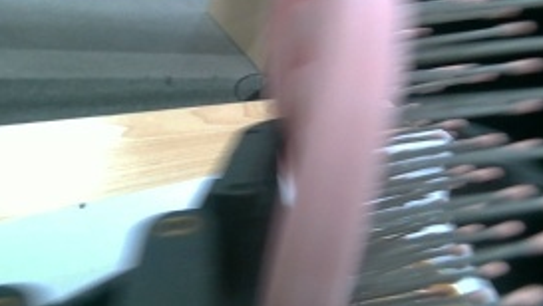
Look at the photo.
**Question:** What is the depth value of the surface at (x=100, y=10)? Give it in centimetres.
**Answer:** It's about 185.5 centimetres away.

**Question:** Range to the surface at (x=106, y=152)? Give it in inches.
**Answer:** Depth: 13.0 inches.

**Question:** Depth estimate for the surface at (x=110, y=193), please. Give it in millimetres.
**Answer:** It's about 298 millimetres away.

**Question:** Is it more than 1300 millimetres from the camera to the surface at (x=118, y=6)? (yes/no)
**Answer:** Yes

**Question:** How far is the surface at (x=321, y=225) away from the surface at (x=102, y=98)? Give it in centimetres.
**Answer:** Roughly 148.9 centimetres in a straight line.

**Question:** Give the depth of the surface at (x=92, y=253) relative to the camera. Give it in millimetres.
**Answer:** It's roughly 244 millimetres from the lens.

